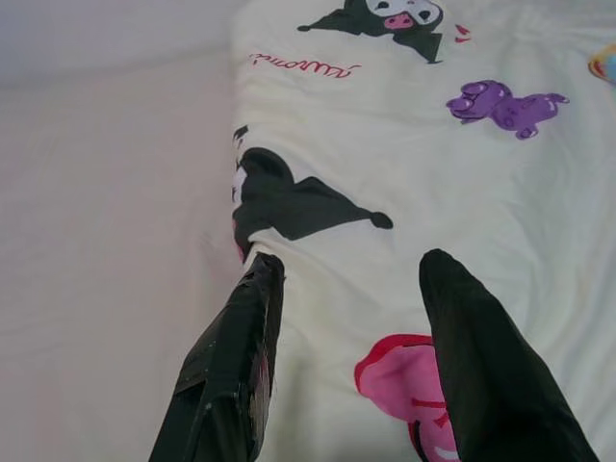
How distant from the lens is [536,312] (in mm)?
223

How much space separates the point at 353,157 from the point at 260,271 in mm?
268

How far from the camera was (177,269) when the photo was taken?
14.78 inches

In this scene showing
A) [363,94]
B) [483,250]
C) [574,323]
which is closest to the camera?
[574,323]

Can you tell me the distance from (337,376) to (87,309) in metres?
0.267

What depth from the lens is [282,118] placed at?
1.356 feet

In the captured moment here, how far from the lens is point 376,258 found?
0.271m

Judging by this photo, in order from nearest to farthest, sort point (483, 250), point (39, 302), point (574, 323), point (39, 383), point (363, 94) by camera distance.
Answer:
point (574, 323), point (483, 250), point (39, 383), point (39, 302), point (363, 94)

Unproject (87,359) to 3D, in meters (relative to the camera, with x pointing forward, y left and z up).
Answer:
(0.324, 0.185, -0.108)

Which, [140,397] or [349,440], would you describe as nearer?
[349,440]

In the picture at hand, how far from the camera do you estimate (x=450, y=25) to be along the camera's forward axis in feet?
1.786

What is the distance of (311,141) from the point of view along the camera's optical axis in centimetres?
37.6

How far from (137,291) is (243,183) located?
0.463 ft

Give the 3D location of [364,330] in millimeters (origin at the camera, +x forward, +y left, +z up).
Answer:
(226, -31, -58)

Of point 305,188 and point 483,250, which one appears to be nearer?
point 483,250

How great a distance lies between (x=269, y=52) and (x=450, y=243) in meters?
0.391

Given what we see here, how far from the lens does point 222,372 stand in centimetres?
6.4

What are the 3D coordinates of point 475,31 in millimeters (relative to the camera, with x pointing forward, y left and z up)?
(533, -224, 269)

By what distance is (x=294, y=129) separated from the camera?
39.4 cm

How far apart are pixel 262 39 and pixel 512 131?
37.1cm

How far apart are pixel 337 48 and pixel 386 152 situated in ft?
0.799

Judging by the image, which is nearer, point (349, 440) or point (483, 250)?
point (349, 440)

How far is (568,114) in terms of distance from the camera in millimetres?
363
